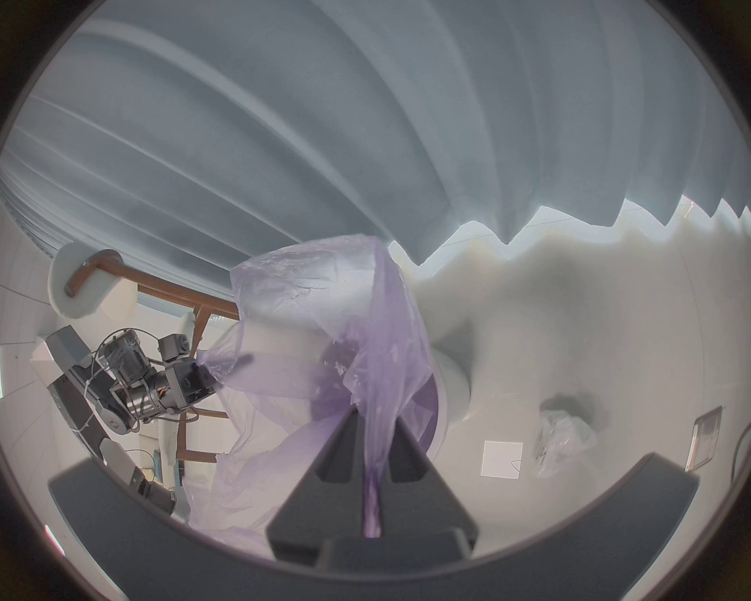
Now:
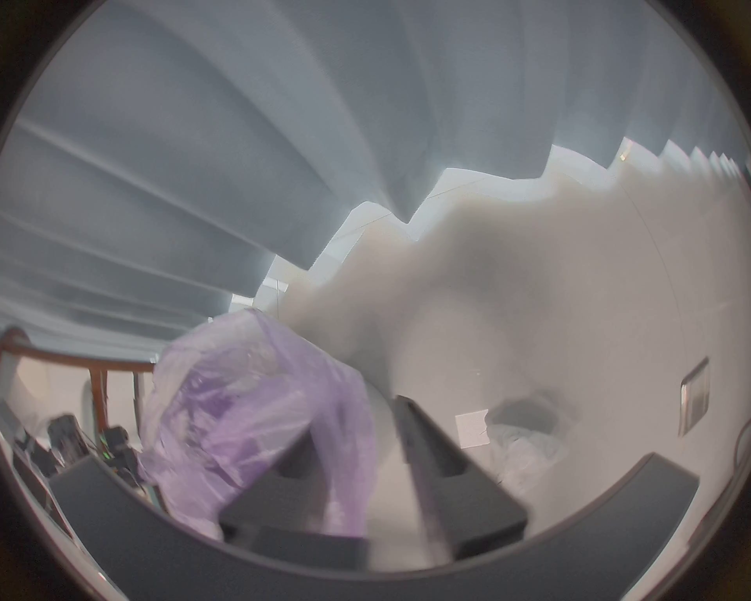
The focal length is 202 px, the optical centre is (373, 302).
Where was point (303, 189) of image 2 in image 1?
[436, 203]
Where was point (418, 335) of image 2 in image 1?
[501, 332]
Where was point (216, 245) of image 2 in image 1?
[348, 230]
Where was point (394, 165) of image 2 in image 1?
[511, 203]
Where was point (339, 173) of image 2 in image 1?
[464, 197]
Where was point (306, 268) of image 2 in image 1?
[418, 263]
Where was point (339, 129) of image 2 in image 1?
[483, 173]
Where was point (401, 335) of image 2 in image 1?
[487, 330]
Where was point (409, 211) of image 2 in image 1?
[511, 236]
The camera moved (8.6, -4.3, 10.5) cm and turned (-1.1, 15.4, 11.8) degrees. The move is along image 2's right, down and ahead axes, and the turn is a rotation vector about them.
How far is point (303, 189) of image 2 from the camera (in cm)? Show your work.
Match in image 1: (436, 203)
Lens distortion: too large to triangulate
Depth by eye ≈ 27.0 cm
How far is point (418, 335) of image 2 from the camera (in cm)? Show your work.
Match in image 1: (501, 332)
Lens distortion: too large to triangulate
Depth by eye ≈ 31.0 cm
